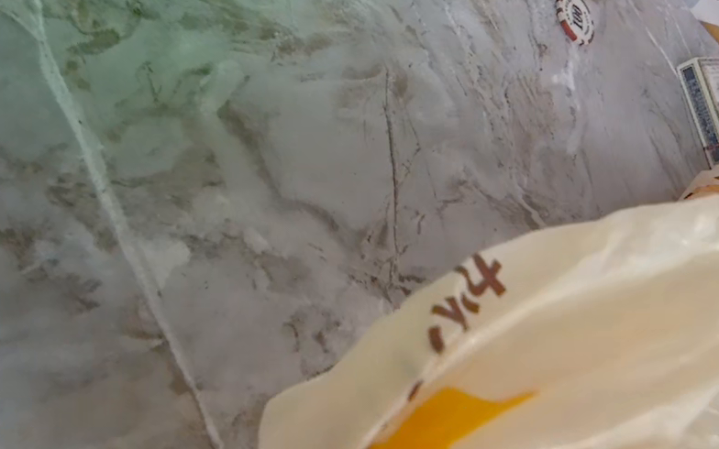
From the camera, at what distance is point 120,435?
0.20 metres

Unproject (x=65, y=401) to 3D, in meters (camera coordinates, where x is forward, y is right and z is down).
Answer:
(0.190, -0.091, 0.051)

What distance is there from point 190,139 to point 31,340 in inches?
3.39

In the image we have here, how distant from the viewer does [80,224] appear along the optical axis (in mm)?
203

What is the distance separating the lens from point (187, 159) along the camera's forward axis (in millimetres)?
231

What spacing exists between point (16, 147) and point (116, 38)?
54 millimetres

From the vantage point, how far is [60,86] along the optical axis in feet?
0.68

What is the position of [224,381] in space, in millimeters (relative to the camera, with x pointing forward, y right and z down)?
(221, -49, 53)

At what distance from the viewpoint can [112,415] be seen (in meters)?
0.20

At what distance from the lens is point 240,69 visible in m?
0.26

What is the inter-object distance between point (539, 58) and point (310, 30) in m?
0.18

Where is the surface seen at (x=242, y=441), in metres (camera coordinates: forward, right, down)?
(0.221, -0.042, 0.072)

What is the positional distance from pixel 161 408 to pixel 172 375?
0.034ft

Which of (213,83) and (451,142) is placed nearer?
(213,83)

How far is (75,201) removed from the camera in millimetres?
203

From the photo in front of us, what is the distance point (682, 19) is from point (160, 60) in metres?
0.50

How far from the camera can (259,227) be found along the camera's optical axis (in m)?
0.24

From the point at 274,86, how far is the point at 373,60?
0.06m

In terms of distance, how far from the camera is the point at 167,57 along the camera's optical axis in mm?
236
